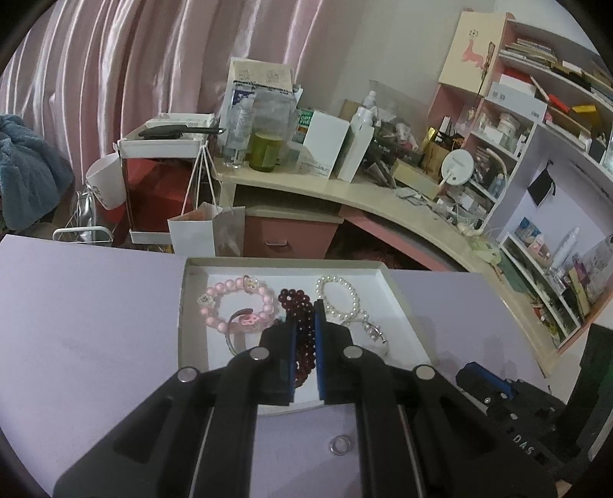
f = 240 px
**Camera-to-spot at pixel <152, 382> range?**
approximately 16.5 cm

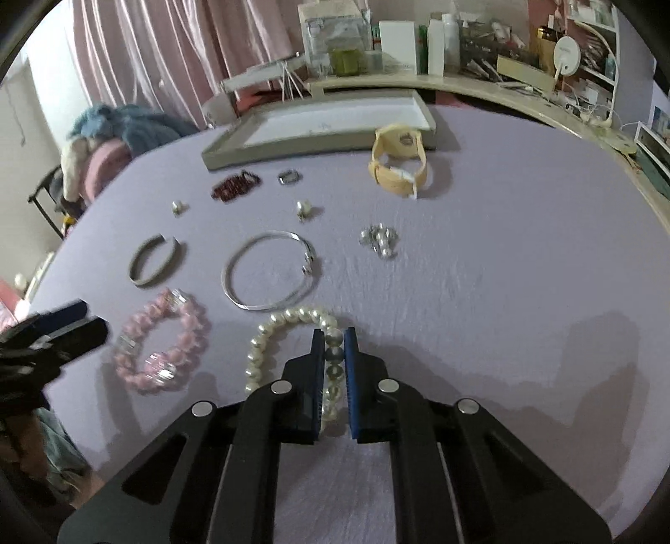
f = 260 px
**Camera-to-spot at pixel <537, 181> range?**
approximately 20.3 cm

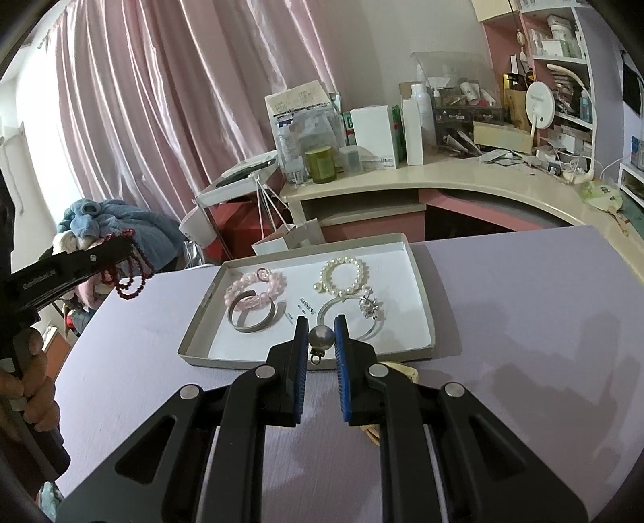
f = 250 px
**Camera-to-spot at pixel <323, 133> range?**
approximately 64.7 cm

